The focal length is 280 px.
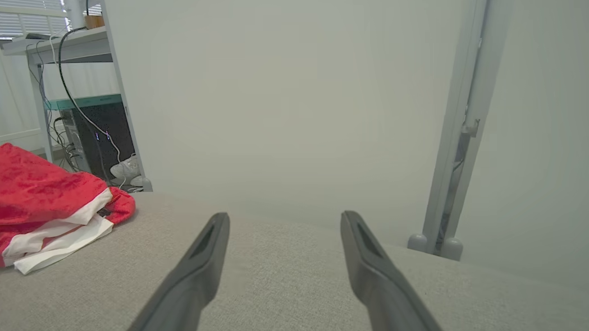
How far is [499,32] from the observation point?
49.9cm

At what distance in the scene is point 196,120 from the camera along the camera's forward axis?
0.840 meters

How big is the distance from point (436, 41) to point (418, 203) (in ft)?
1.054

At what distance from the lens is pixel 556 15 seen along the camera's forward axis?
0.458 meters

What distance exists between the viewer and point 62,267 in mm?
319

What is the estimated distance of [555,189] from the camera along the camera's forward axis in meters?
0.509

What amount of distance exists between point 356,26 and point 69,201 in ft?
1.940

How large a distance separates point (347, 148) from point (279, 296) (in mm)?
445

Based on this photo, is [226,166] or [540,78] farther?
[226,166]

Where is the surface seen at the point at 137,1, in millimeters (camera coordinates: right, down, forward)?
(-454, -473, 814)

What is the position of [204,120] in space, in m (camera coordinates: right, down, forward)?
(-0.271, -0.132, 0.828)

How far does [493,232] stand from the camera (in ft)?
1.887

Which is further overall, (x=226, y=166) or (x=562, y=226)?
(x=226, y=166)

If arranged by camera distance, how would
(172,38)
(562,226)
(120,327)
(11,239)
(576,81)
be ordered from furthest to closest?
1. (172,38)
2. (562,226)
3. (576,81)
4. (11,239)
5. (120,327)

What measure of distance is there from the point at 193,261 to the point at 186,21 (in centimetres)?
83.6

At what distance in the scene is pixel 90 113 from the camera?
1413 mm

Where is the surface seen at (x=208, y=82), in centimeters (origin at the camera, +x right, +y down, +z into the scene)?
(-24.2, -23.0, 78.3)

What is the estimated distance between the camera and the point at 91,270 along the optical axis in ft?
1.030

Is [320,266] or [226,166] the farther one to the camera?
[226,166]

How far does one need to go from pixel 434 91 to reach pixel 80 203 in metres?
0.633

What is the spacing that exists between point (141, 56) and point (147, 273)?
0.789 metres

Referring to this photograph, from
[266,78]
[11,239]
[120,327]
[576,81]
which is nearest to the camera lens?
[120,327]

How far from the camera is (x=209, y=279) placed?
0.251ft
